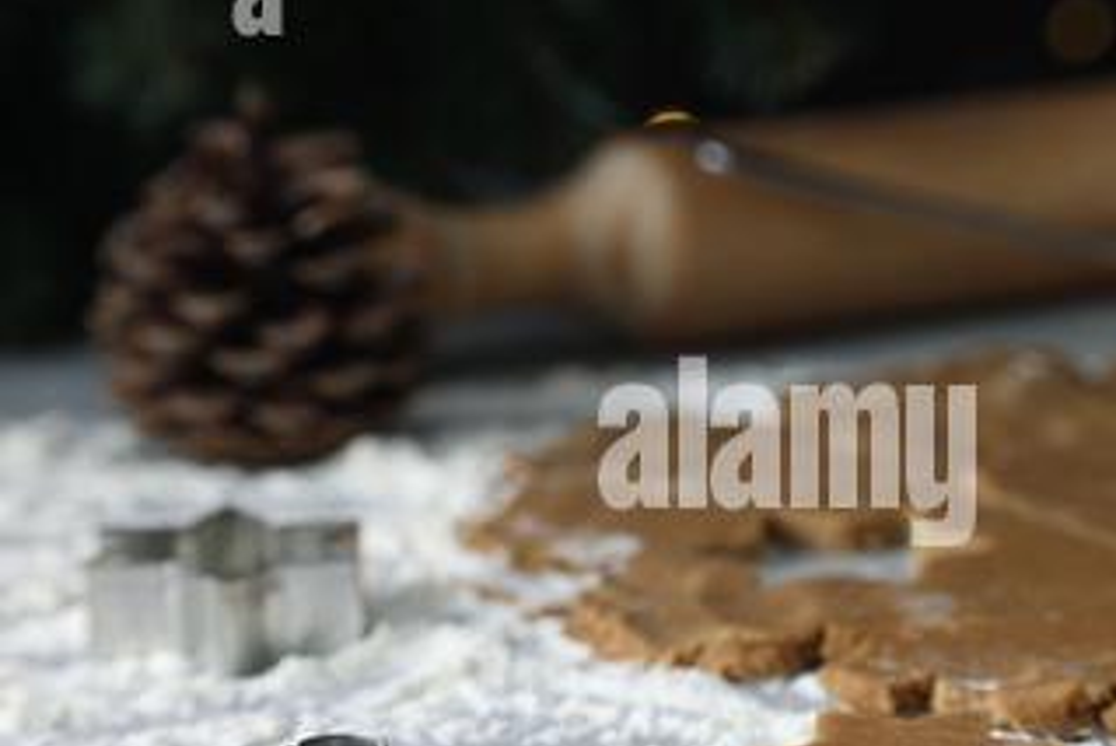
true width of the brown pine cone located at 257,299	68 mm
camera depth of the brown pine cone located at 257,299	896 mm
